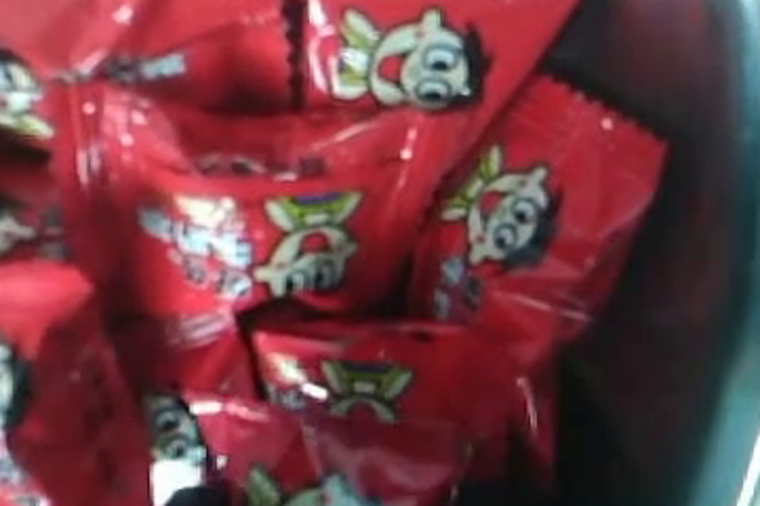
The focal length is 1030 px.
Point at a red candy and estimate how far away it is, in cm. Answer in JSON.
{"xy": [525, 247], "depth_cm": 11.2}
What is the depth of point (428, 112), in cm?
11.1
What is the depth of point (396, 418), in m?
0.115
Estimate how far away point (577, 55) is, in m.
0.115
